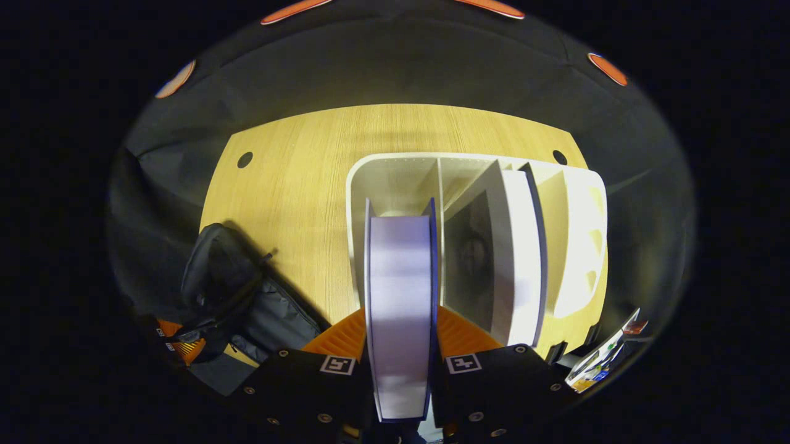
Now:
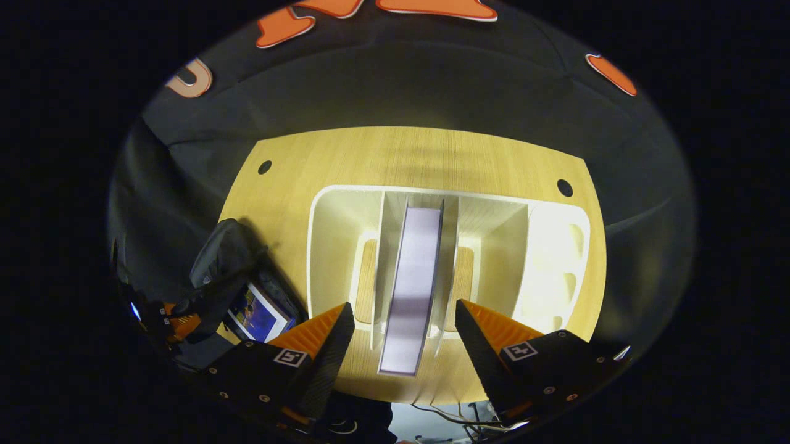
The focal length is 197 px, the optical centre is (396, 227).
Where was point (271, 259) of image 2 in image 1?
[273, 268]
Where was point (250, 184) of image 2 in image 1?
[230, 181]
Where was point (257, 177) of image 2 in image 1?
[238, 173]
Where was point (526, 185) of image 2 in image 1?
[528, 158]
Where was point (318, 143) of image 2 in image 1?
[305, 128]
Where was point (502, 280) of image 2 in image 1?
hidden
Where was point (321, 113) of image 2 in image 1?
[310, 93]
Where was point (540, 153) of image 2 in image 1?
[533, 128]
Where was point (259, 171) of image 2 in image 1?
[239, 166]
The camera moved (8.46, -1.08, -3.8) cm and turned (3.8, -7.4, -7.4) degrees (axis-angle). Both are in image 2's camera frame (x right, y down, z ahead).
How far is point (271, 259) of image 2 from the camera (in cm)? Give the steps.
In image 1: (273, 268)
Lens distortion: too large to triangulate
Depth by eye ≈ 39.6 cm
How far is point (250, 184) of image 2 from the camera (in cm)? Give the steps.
In image 1: (230, 181)
Lens distortion: too large to triangulate
Depth by eye ≈ 49.6 cm
